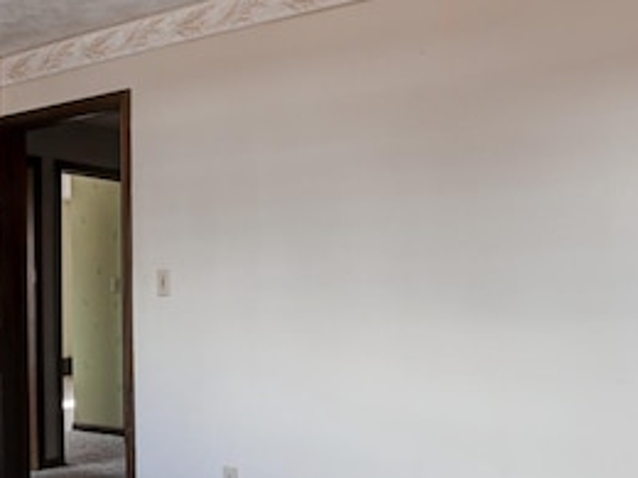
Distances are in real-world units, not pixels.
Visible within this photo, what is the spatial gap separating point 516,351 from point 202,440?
1351 millimetres

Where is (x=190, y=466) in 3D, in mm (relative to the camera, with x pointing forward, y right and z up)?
(3190, -564, -992)

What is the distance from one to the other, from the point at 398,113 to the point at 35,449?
11.4ft

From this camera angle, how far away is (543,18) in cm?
268

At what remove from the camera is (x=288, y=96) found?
3.06 m

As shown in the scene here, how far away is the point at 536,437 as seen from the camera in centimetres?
260

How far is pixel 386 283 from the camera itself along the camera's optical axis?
2844mm

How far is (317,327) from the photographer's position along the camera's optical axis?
2.95 metres

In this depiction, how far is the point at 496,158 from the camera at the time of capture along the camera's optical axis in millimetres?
2708

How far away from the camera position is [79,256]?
20.6 feet

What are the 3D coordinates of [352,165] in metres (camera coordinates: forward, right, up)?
(2.93, 0.11, 0.27)

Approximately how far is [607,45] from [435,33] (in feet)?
1.83

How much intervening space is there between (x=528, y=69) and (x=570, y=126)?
24 cm

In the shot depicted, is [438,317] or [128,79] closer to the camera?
[438,317]

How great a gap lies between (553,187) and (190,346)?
1560 mm

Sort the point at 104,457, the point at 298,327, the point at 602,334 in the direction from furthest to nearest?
the point at 104,457, the point at 298,327, the point at 602,334

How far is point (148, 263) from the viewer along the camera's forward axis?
132 inches

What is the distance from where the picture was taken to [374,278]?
2865 millimetres

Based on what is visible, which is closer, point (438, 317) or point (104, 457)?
point (438, 317)

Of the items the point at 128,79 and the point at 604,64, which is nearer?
the point at 604,64

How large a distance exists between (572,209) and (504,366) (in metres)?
0.56

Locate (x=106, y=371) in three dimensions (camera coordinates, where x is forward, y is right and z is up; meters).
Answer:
(6.09, -1.78, -1.11)

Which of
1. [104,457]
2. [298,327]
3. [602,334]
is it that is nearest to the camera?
[602,334]
